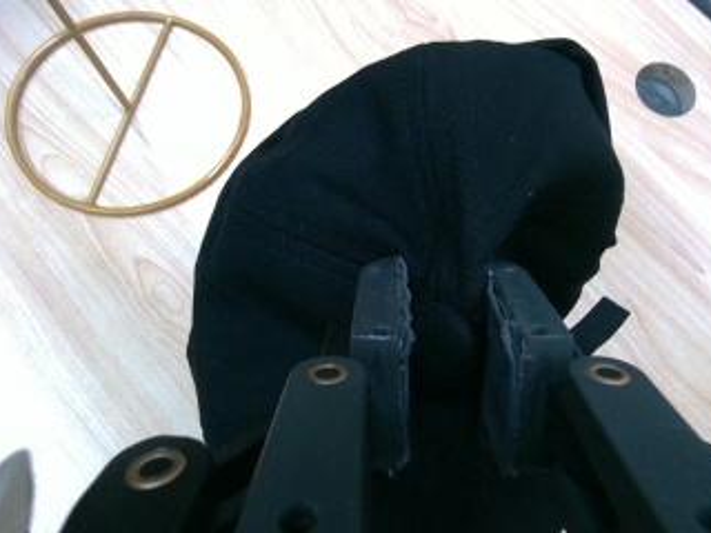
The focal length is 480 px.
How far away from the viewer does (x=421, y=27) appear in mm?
371

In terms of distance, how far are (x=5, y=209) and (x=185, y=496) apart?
13.60 inches

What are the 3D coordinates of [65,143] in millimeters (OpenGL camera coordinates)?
(-193, 83, -340)

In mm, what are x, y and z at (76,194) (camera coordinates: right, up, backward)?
(-180, 47, -329)

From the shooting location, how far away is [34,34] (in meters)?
0.363

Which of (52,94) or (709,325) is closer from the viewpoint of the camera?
(709,325)

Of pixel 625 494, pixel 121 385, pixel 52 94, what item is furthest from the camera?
pixel 52 94

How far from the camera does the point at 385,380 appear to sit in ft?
0.256

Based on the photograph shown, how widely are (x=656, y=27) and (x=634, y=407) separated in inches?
17.24

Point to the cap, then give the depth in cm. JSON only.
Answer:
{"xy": [416, 189], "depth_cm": 11.0}

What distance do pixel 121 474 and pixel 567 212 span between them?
127 millimetres

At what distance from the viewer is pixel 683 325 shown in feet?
1.014

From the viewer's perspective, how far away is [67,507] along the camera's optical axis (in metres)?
0.281

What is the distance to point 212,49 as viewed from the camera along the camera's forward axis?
0.362m

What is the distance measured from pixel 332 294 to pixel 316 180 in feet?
0.091

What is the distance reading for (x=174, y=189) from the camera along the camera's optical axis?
1.090ft

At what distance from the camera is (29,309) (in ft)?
1.015

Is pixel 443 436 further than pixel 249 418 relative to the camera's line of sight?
No
